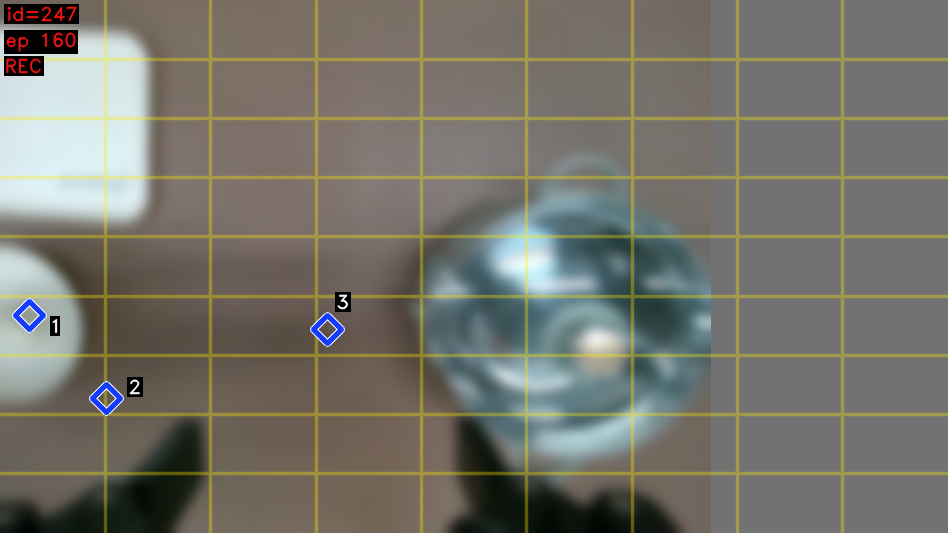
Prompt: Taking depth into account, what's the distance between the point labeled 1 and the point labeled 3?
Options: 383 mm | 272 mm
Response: 383 mm

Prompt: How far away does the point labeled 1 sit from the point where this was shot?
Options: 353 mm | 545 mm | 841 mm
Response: 545 mm

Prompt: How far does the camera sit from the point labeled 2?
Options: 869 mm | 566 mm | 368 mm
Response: 566 mm

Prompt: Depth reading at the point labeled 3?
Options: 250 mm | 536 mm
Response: 536 mm

